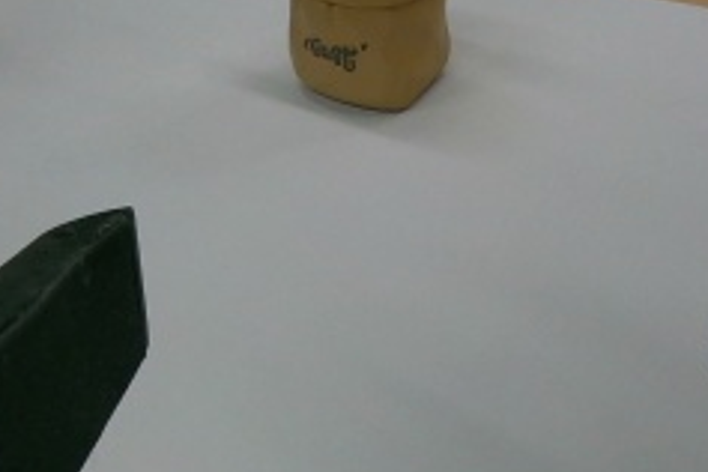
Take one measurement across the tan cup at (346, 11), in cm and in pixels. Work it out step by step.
Physical span ≈ 7.5 cm
Endpoints: (291, 11), (443, 11)
Span in pixels = 443 − 291 = 152 px
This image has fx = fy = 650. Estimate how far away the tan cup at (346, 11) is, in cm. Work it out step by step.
Distance = focal length × physical span / span in pixels = 650 × 7.5 / 152 = 32.1 cm
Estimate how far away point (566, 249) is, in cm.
25.3
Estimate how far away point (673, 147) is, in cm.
29.4
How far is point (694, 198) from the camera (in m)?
0.268
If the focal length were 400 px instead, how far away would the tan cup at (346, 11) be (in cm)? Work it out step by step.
Distance = focal length × physical span / span in pixels = 400 × 7.5 / 152 = 19.7 cm
